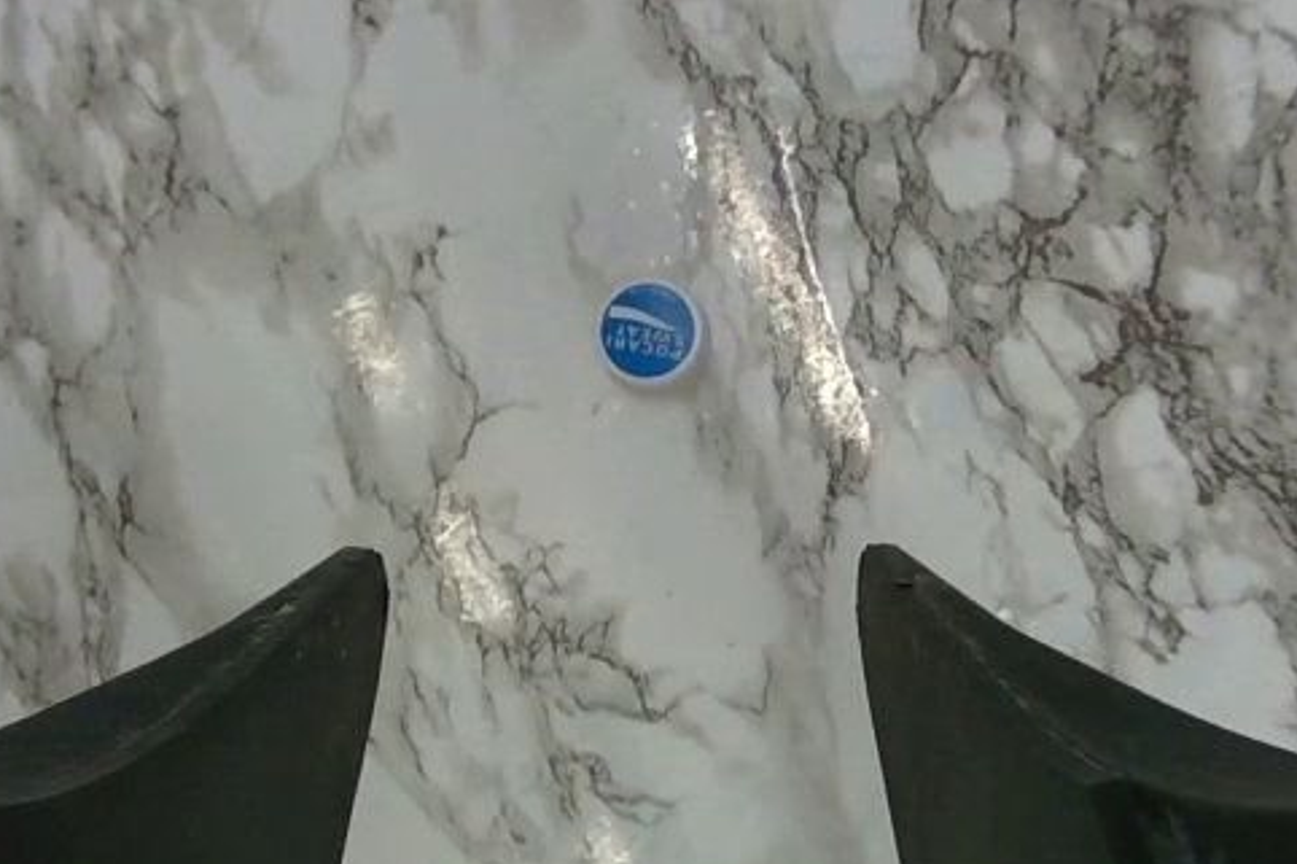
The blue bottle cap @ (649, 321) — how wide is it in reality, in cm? around 2.7 cm
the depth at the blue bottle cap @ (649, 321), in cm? around 27.5 cm
